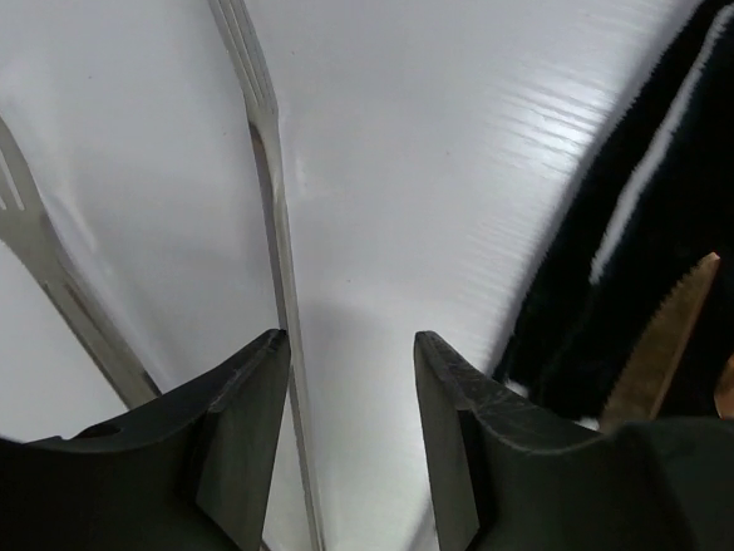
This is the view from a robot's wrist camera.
which is deeper pixel x=476, y=398 or pixel x=21, y=314
Answer: Pixel x=21, y=314.
What's the range from the camera to pixel x=727, y=357 (cm)? A rough figure will do. Don't use digits.
Answer: Seventeen centimetres.
Let me know whether pixel x=471, y=50 is farther from the camera than 9 centimetres. Reply YES or NO.
Answer: YES.
how about pixel x=631, y=151, is it farther than 30 centimetres from the camera
Reply YES or NO.
Answer: NO.
